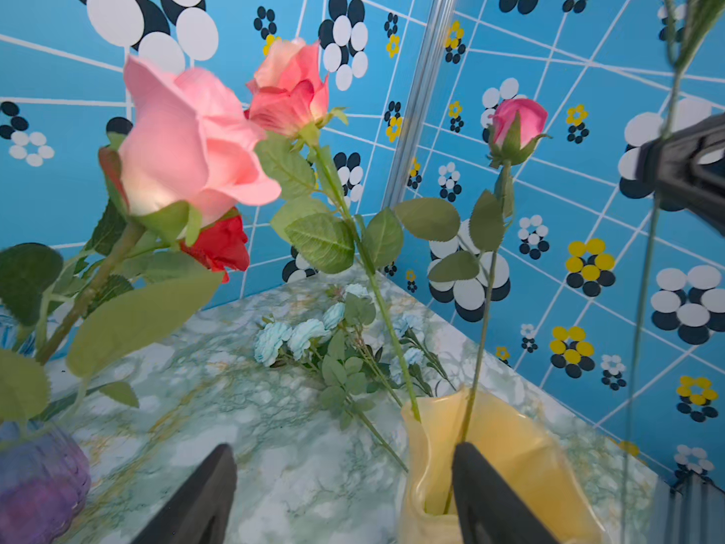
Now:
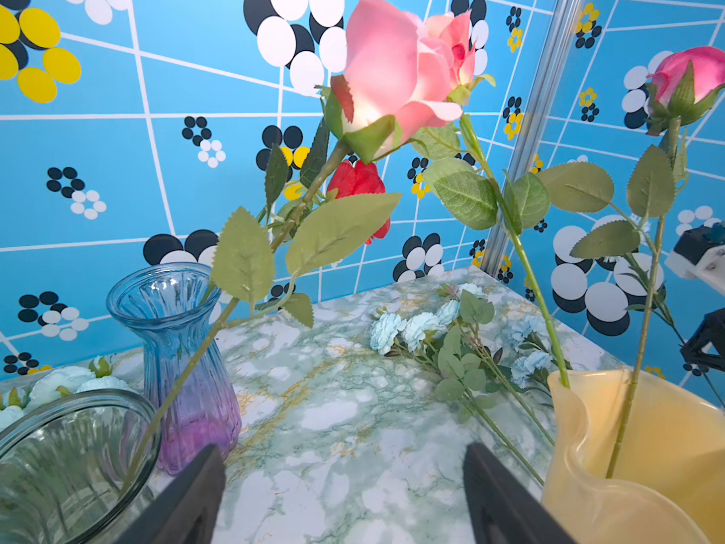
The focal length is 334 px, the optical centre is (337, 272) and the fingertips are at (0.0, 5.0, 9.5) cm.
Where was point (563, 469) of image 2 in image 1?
[407, 506]
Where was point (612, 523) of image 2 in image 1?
out of view
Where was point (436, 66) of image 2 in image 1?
[234, 149]
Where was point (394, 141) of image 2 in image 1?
[193, 230]
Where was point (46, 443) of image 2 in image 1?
out of view
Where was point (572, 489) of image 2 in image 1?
[414, 526]
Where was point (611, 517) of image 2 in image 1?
out of view
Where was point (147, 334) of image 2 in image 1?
out of view
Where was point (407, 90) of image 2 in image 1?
[200, 176]
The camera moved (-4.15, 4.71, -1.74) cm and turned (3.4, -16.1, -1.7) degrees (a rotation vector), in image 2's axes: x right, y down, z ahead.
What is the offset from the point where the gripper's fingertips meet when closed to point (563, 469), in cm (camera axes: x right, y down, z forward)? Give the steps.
Same point in image 1: (407, 506)
Lens distortion: small
Without the rotation = (407, 506) rotated by (-3.4, 16.1, 1.7) degrees = (512, 569)
Disparity in y = 569 − 469 = 100 px
Pixels from centre = 569 − 272 = 297 px
Depth = (focal length × move down − pixels from centre × move ahead) ÷ disparity = (334 × 4.71 − 297 × (-1.74)) ÷ 100 = (1573.14 − (-516.78)) ÷ 100 = 2089.92 ÷ 100 = 20.9 cm
Right of the camera ≈ 14.1 cm
Down from the camera ≈ 11.6 cm
From the fingertips = (right, down, depth) − fingertips = (14.1, 11.6, 20.9) − (0.0, 5.0, 9.5) = (14.1, 6.6, 11.4) cm
Would closing now pinch that exact spot? no
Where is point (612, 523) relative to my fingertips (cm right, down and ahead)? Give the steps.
Same point in image 1: out of view, so can't triangulate
Depth by eye ≈ 20.0 cm
Right of the camera ≈ 16.5 cm
Down from the camera ≈ 14.2 cm
From the fingertips = (right, down, depth) − fingertips = (16.5, 14.2, 20.0) − (0.0, 5.0, 9.5) = (16.5, 9.2, 10.5) cm
Would closing now pinch that exact spot? no
